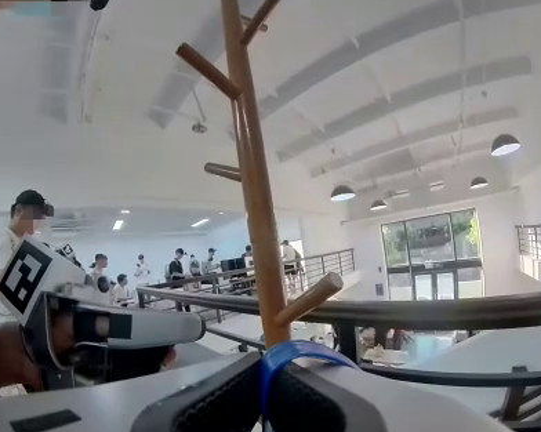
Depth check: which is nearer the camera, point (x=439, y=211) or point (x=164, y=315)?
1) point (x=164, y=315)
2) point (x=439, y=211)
1
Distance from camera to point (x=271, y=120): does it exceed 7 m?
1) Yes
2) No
2
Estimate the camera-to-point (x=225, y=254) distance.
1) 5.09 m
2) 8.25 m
1
